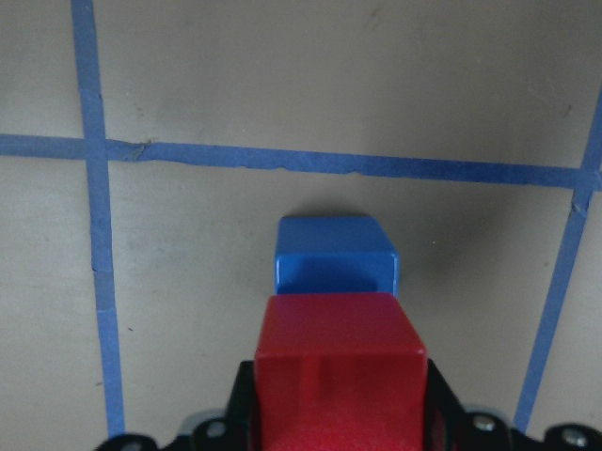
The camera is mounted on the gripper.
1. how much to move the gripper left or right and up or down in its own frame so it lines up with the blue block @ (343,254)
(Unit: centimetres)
right: 0.4 cm, up: 4.5 cm
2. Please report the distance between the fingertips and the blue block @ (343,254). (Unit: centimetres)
4.8 cm
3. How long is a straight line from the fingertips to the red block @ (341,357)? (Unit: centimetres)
3.6 cm
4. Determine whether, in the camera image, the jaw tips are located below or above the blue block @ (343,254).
below
